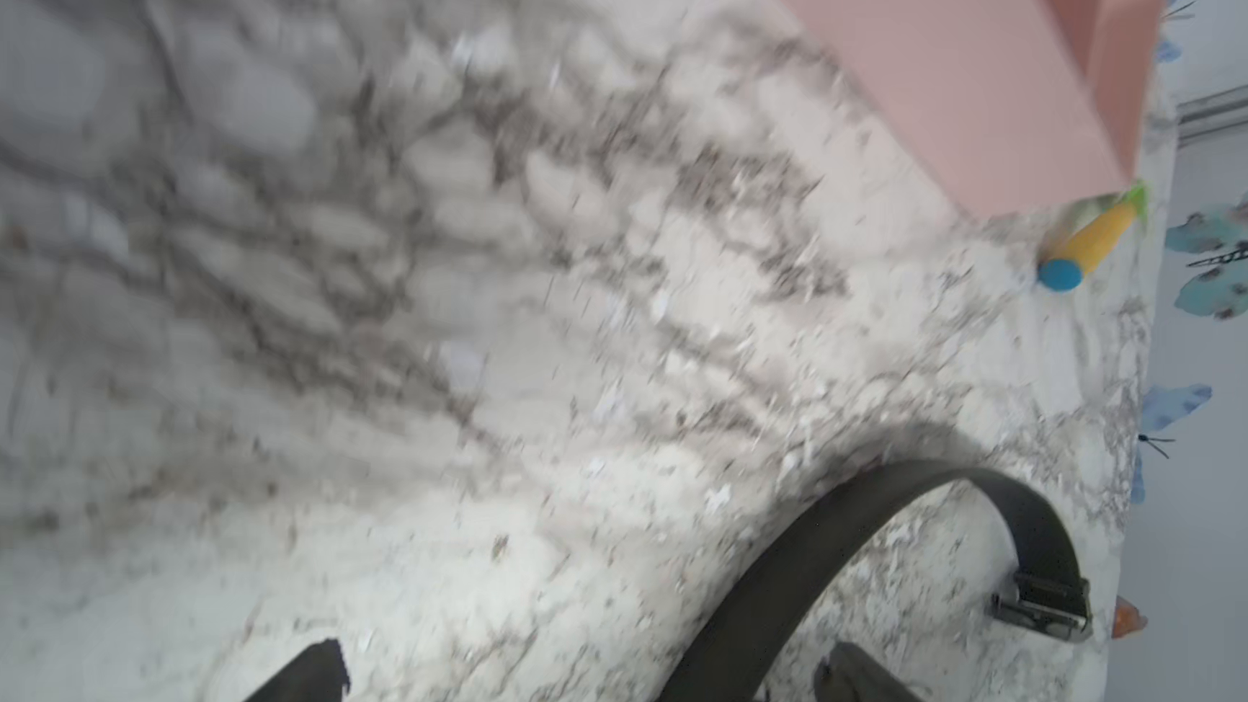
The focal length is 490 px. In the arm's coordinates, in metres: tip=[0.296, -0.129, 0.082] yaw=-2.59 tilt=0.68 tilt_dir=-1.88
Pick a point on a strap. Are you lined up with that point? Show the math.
Strap: at (718, 677)
Where the gripper would land if lowered straight down: (459, 551)
Offset right in the image ~ 0.095 m
Offset up in the image ~ -0.059 m
Image right, in the arm's axes = (cos(yaw), sin(yaw)) = (cos(-2.59), sin(-2.59)) = (-0.852, -0.524)
Image up, in the arm's axes = (-sin(yaw), cos(yaw)) = (0.524, -0.852)
Move = offset right * image right + offset up * image up = 0.095 * (-0.852, -0.524) + (-0.059) * (0.524, -0.852) = (-0.112, 0.000) m
New position = tip + move = (0.296, -0.129) + (-0.112, 0.000) = (0.184, -0.129) m
Length of the move = sqrt((-0.112)**2 + 0.000**2) = 0.112 m
Lined up (within 0.02 m)? 0.112 >= 0.02, so no
